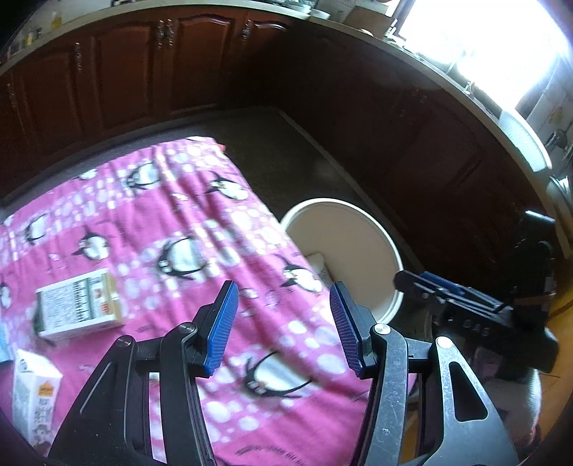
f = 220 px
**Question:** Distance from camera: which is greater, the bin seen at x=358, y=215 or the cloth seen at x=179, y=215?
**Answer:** bin

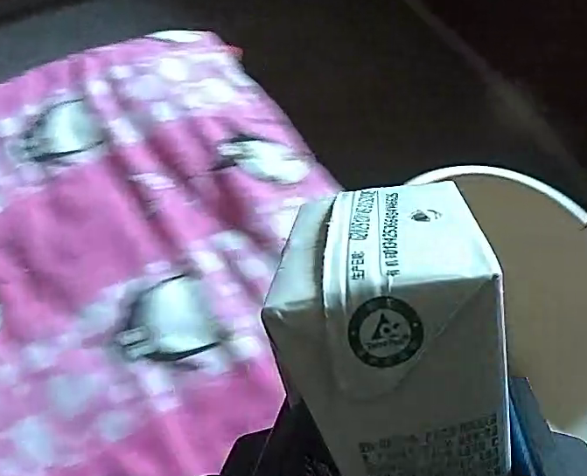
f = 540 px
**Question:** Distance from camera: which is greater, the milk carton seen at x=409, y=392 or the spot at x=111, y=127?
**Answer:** spot at x=111, y=127

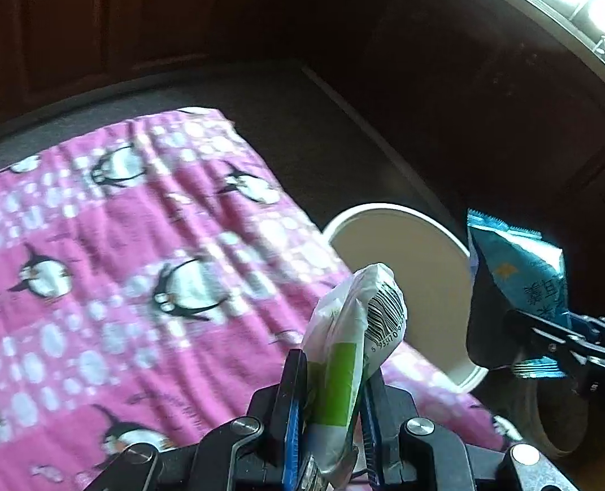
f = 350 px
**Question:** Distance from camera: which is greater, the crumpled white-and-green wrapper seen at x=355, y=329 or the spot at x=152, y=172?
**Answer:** spot at x=152, y=172

